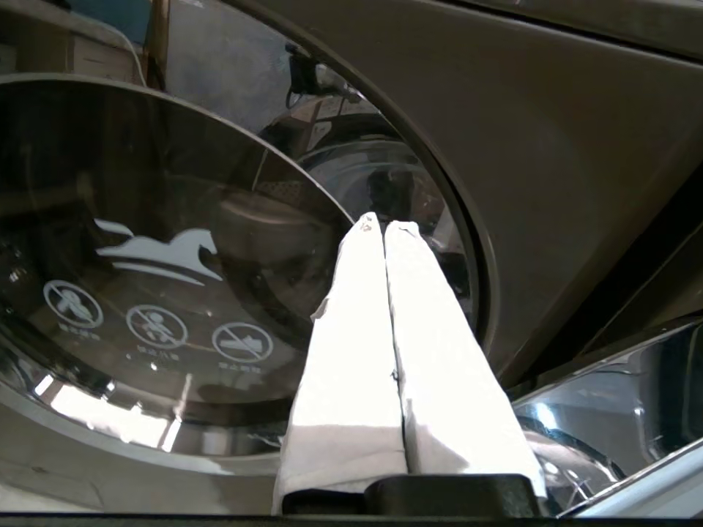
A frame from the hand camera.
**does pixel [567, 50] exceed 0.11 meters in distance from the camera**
Yes.

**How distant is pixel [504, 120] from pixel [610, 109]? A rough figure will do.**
0.05 meters.

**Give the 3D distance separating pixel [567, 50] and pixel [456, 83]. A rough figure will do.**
0.05 meters.

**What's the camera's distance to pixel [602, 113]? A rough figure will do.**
0.25 meters.

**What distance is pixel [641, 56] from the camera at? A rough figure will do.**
0.23 meters.

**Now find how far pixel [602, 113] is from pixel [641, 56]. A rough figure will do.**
0.03 meters.

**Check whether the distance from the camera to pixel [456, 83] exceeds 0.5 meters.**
No.

